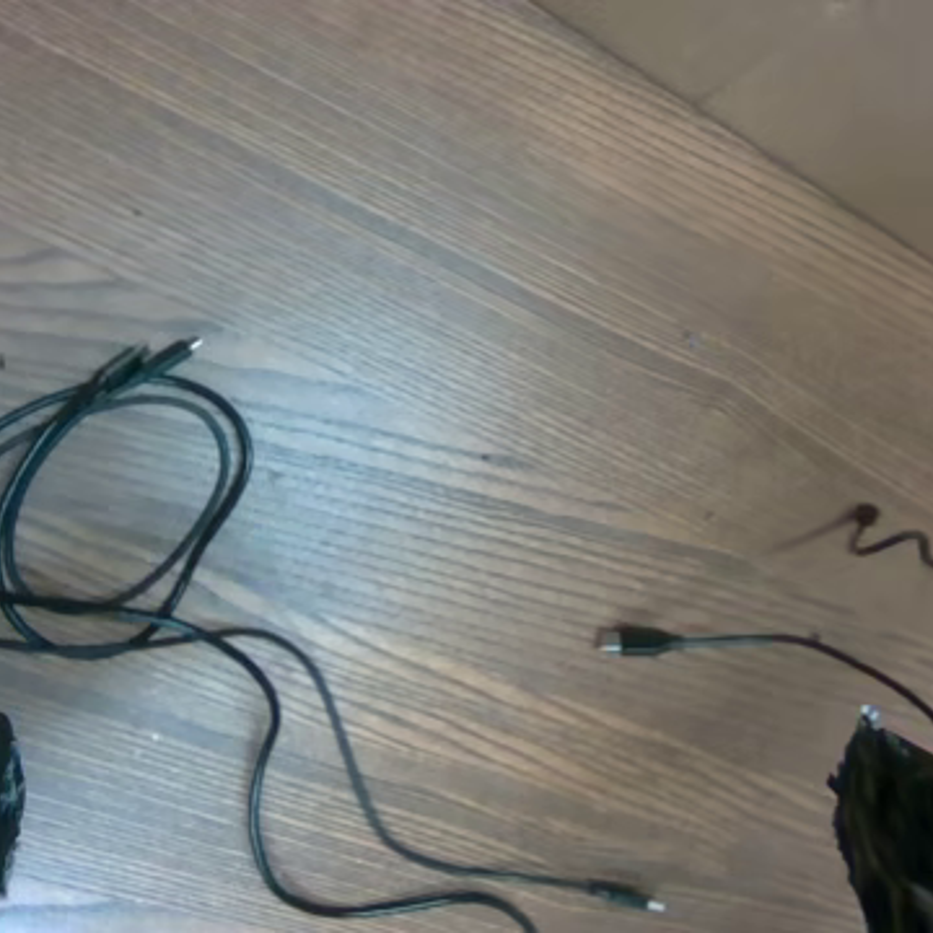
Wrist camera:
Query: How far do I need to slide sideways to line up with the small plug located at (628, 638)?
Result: 11.2 centimeters to the right
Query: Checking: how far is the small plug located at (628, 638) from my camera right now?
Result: 51.0 centimeters
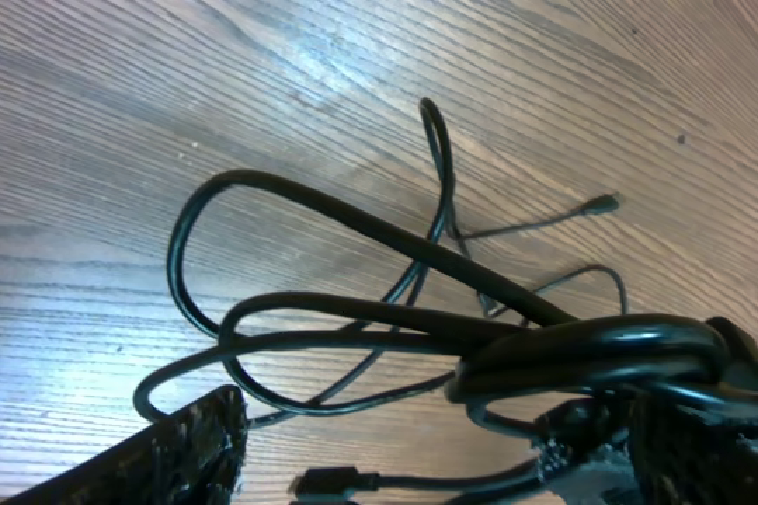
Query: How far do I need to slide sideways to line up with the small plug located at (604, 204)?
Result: 14.8 centimeters to the right
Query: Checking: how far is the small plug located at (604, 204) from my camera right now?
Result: 42.5 centimeters
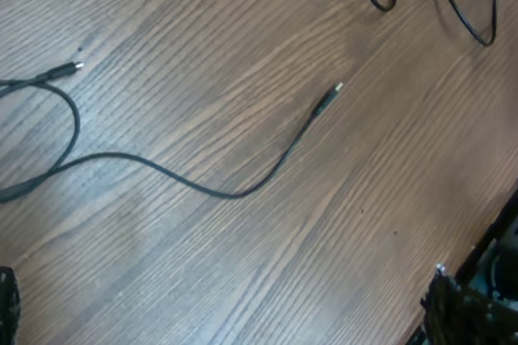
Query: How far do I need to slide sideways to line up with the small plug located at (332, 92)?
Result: 11.8 centimeters to the right
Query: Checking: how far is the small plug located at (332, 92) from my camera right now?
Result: 48.0 centimeters
